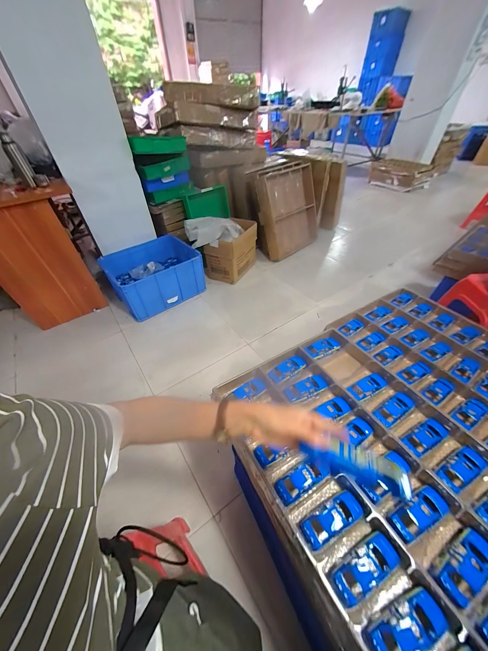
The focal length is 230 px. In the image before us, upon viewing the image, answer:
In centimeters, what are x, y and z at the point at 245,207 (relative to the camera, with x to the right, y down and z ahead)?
(0.6, -95.8, 197.5)

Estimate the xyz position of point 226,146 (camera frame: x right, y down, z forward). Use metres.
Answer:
(-0.143, -1.385, 1.893)

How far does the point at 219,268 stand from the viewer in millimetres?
1783

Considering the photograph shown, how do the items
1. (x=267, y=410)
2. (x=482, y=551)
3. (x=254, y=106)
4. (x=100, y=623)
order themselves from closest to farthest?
(x=100, y=623) → (x=267, y=410) → (x=482, y=551) → (x=254, y=106)

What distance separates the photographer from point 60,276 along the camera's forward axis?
1478 millimetres

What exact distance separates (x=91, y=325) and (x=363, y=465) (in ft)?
5.965

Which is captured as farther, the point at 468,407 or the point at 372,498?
the point at 468,407

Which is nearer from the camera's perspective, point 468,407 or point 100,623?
point 100,623

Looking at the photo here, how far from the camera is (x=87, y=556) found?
0.176m

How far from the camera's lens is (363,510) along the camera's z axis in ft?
1.408

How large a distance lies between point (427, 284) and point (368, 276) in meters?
0.377

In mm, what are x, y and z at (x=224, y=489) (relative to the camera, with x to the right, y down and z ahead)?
(-77, 639, 843)

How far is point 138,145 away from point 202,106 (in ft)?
1.669

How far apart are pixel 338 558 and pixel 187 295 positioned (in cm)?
153.2

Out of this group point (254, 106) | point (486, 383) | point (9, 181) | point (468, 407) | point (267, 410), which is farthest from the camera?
point (254, 106)

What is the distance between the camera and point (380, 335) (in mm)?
829

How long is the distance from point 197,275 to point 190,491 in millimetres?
1265

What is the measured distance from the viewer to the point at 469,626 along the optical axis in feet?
1.055

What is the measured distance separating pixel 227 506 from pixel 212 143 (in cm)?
232.1

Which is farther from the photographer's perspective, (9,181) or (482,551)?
(9,181)

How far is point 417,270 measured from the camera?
1800 millimetres

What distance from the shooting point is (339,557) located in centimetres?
39.5

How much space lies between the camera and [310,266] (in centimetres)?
200.3
